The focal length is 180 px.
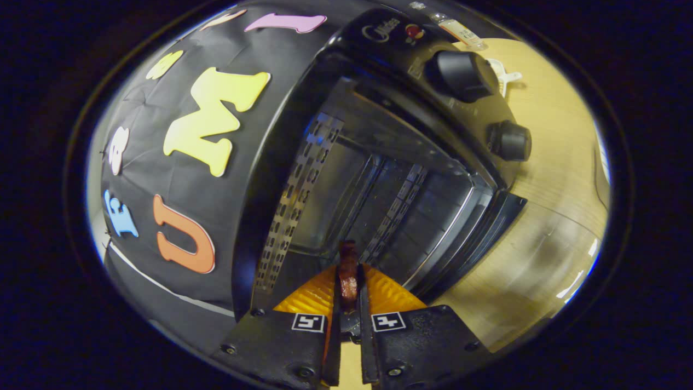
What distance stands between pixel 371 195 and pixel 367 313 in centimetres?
21.0

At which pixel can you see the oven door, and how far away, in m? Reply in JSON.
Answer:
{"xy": [477, 232], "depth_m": 0.124}

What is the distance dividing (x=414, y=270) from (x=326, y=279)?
102 millimetres

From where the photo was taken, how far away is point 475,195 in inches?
5.16

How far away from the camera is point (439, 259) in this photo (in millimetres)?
141

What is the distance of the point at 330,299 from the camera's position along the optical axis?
3.29 inches

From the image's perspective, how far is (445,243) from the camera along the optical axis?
0.467ft

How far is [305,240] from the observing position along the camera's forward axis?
320mm

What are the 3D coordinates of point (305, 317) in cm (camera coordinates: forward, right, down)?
(6.2, -2.0, 6.6)

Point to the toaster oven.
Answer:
[378, 133]

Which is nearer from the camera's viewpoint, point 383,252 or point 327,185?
point 383,252

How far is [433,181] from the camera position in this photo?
0.605ft

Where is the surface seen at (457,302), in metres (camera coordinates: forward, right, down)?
(0.125, 0.120, 0.134)

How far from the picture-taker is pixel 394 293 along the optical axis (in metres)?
0.087

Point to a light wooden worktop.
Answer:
(548, 161)

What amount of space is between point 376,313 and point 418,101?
0.123 metres

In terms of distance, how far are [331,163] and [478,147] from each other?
0.747 feet

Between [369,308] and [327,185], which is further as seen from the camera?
[327,185]

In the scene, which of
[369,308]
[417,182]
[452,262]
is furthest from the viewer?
[417,182]

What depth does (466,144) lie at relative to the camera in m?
0.087
